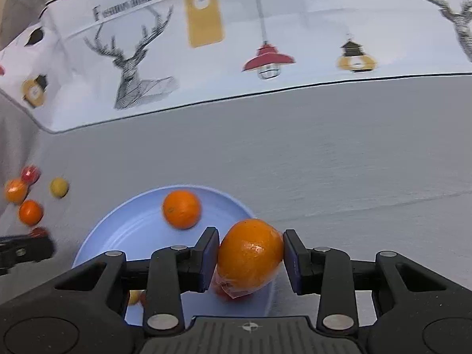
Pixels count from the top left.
Suppose the plastic-wrapped orange at 250,251 is dragged straight away from the yellow ball-shaped fruit at 58,187. Which way does it move in the camera's view, right or left?
right
Which direction, left or right, should a viewer glance to move from the yellow ball-shaped fruit at 58,187 over to the plastic-wrapped orange at 250,251 in this picture?
right
Pulled directly away from the camera, would the plastic-wrapped orange at 250,251 lead the way ahead of the yellow ball-shaped fruit at 58,187?
no
Which would a tape measure from the camera show a bigger reading for, the plastic-wrapped orange at 250,251 or the yellow ball-shaped fruit at 58,187?
the yellow ball-shaped fruit
